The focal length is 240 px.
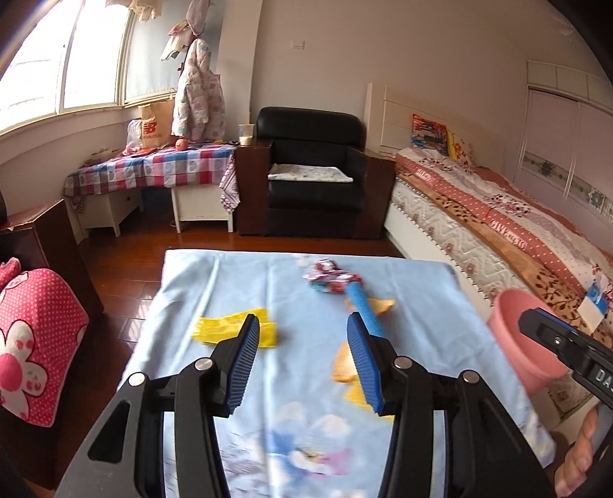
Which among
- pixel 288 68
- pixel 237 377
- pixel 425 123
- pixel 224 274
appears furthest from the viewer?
pixel 425 123

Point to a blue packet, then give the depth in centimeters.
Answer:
[362, 302], 27.0 centimeters

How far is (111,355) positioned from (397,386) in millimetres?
1024

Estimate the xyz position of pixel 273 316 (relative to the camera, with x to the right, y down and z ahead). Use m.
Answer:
(-0.042, 0.075, 0.305)

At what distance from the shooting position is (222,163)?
116.0cm

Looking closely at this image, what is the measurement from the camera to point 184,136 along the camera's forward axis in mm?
1227

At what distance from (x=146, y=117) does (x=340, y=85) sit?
1478 millimetres

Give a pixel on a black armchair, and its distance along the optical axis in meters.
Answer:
(314,172), 1.351 meters

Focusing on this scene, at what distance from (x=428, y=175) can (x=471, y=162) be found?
1159 millimetres

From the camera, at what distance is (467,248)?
77.5cm

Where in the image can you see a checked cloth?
(153, 168)

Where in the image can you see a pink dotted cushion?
(30, 337)

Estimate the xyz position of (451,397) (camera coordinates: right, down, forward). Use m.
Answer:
(0.051, 0.048, 0.060)

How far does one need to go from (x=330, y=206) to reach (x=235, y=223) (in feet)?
1.93

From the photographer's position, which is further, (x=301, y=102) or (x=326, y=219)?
(x=301, y=102)

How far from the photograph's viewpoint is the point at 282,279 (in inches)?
14.30

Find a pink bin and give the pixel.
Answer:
(513, 329)

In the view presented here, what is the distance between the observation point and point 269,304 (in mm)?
323

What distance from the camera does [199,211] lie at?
1340mm

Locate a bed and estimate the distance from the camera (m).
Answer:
(498, 214), 0.665 m

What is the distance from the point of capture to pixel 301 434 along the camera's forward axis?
0.591 ft

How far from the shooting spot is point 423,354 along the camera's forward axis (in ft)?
0.87

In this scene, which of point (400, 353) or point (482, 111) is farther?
point (482, 111)
